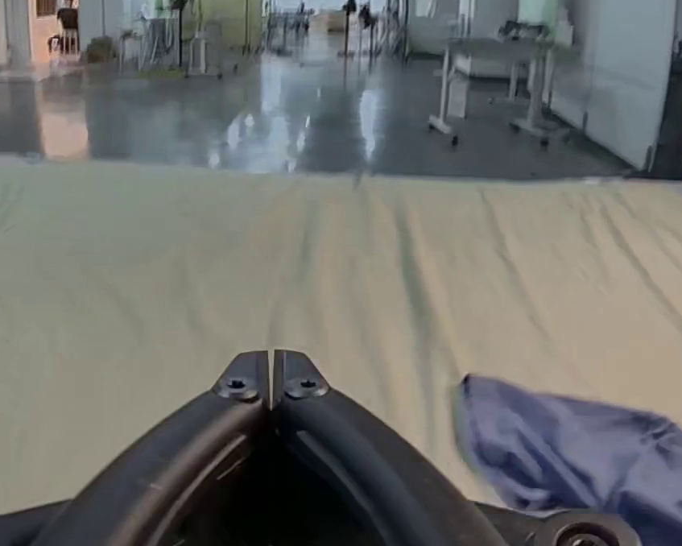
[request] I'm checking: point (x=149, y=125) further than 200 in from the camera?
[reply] no
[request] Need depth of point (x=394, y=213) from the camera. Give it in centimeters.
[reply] Looks like 83.2 cm.
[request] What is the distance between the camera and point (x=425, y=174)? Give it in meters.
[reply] Approximately 2.455 m.
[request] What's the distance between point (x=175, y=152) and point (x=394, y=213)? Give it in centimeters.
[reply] Estimated: 218.5 cm.
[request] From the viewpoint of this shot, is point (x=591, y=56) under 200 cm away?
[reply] no
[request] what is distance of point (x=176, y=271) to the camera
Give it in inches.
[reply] That's 24.0 in.
